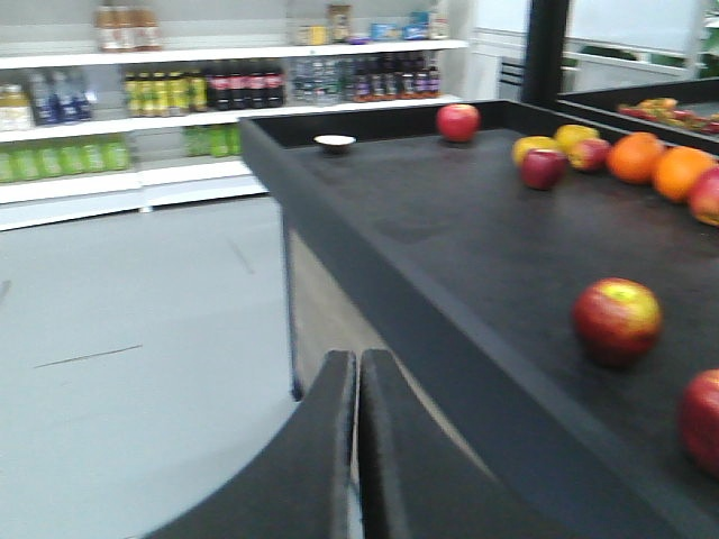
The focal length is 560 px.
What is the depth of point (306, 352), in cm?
136.2
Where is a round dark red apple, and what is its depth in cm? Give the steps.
Position in the image: (700, 399)
Edge pixels: (698, 374), (698, 465)
Span in the image = 465 - 374 = 91 px
Actual span ≈ 7.1 cm
Distance from the camera = focal length × actual span / span in the image = 560 × 7.1 / 91 = 43.7 cm
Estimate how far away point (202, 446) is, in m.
1.41
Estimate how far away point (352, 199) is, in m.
0.99
